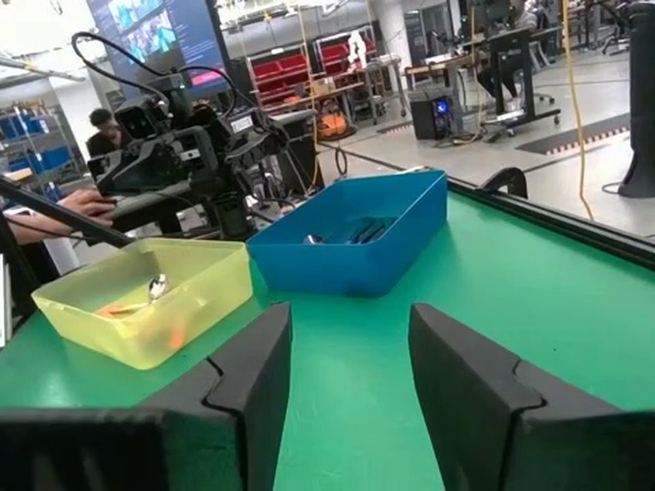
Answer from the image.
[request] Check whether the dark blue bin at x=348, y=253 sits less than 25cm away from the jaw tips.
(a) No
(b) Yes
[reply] (a) No
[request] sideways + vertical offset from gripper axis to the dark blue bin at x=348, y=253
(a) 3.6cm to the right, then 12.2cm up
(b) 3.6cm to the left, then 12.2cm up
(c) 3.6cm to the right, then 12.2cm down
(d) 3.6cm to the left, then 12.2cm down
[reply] (c) 3.6cm to the right, then 12.2cm down
